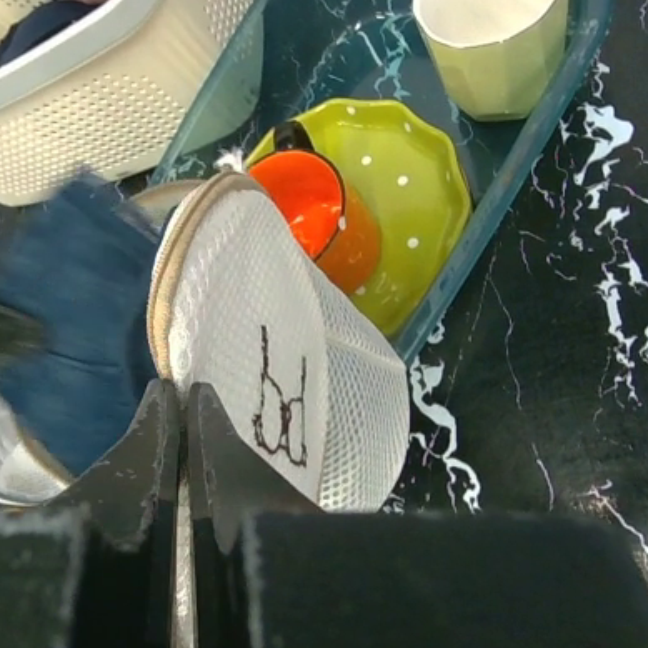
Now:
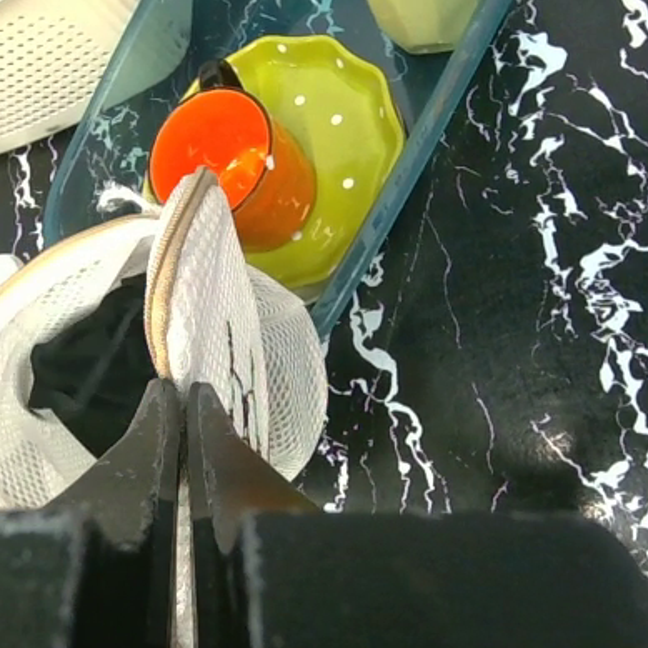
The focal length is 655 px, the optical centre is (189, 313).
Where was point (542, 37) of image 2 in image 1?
[608, 110]
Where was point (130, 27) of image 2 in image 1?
[207, 84]
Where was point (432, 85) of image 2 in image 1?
[503, 155]
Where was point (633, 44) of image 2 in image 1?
out of view
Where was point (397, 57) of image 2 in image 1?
[463, 123]
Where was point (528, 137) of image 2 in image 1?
[594, 206]
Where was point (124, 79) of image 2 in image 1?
[197, 131]
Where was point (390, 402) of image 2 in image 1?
[448, 458]
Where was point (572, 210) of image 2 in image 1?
[637, 280]
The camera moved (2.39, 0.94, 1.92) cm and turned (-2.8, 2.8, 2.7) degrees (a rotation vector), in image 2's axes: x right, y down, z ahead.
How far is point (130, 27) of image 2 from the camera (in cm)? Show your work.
Same point in image 1: (207, 84)
Lens distortion: small
Corrected for the turn = (207, 84) rotated by (2.8, -2.8, -2.7) degrees = (163, 48)
Disparity in x = 163 - 130 = 33 px
Pixels from centre = 163 - 189 = -26 px
Depth = (focal length · move right - pixels from centre · move ahead) / disparity = (655 · 2.39 - (-26) · 1.92) / 33 = (1565.45 - (-49.92)) / 33 = 1615.37 / 33 = 49.0 cm
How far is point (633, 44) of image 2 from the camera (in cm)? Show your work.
Same point in image 1: out of view, so can't triangulate
Estimated depth ≈ 38.7 cm
